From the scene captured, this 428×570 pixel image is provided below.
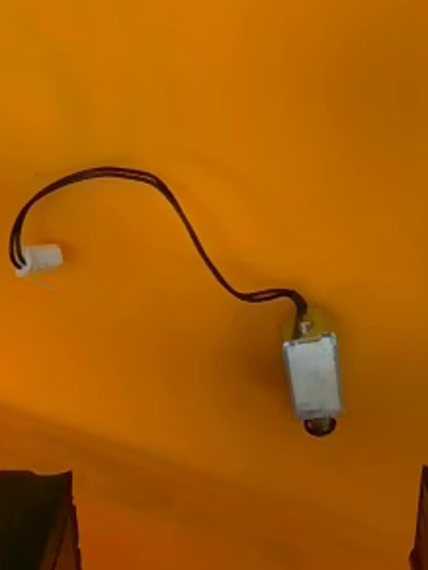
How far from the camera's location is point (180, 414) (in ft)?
0.588

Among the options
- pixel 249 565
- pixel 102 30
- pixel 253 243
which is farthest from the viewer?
pixel 249 565

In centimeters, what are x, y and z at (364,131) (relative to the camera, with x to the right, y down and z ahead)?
(2.9, -2.9, 14.4)

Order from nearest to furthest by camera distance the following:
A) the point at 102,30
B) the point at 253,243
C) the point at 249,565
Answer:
1. the point at 102,30
2. the point at 253,243
3. the point at 249,565

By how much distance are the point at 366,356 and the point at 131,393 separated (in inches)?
2.04

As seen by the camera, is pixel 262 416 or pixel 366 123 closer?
pixel 366 123

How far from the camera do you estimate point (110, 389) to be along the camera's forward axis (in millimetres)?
176

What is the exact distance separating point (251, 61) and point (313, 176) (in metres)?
0.026

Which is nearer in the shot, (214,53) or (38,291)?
(214,53)

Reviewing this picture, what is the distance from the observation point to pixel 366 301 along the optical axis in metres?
0.163

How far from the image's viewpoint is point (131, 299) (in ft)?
0.539

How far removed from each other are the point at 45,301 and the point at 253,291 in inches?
1.70

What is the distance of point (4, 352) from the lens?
6.78 inches

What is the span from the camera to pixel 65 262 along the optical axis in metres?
0.160

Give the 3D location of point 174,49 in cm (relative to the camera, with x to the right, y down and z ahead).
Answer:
(-0.7, -4.3, 13.7)

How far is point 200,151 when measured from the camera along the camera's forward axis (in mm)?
147

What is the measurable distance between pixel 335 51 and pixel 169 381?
3.17 inches

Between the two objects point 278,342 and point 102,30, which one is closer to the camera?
point 102,30

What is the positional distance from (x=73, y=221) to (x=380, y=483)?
94 millimetres

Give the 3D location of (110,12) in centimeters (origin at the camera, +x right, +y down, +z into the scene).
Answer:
(-1.9, -4.9, 13.4)

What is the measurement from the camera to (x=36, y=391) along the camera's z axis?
0.177 meters

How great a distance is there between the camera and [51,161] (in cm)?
14.9

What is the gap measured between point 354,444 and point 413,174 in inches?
2.63
